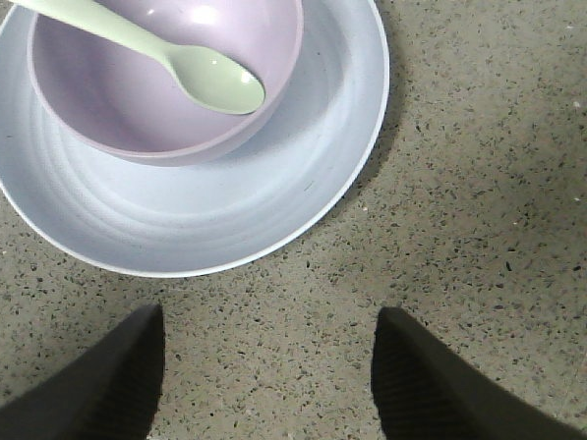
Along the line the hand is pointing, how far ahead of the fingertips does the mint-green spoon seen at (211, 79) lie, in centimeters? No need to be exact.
18 centimeters.

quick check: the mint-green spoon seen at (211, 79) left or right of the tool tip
Left.

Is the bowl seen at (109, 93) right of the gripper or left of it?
Left.

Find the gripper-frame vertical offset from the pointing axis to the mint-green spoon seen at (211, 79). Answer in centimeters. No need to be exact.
Up by 5 centimeters.

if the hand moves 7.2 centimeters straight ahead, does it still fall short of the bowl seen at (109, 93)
Yes.

